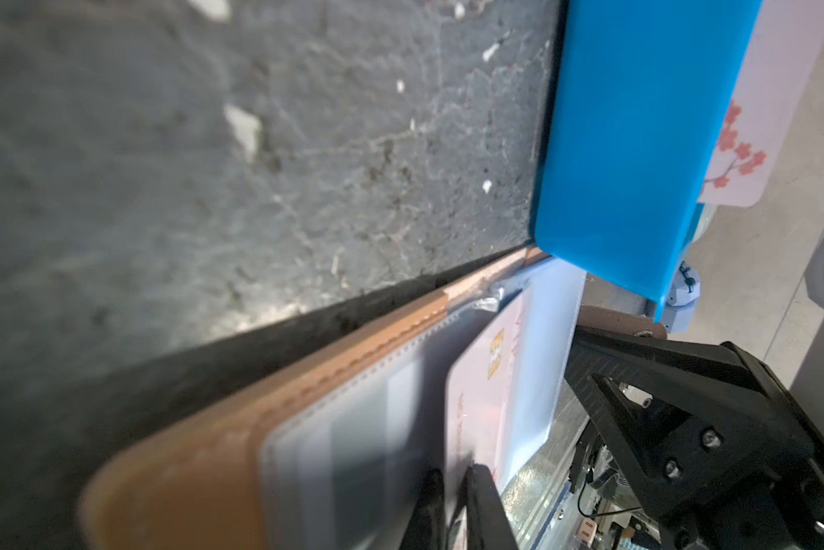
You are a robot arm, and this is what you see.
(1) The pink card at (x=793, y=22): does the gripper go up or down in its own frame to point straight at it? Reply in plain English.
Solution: In the tool frame, the vertical direction toward the pink card at (x=793, y=22) is up.
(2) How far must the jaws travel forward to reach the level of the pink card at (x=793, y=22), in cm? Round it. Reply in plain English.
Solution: Only counting the approach direction, the pink card at (x=793, y=22) is forward of the fingertip plane by 3cm.
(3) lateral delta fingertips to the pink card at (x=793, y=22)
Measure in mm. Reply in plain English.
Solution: The horizontal offset in the image from the tool tip to the pink card at (x=793, y=22) is 75mm right.
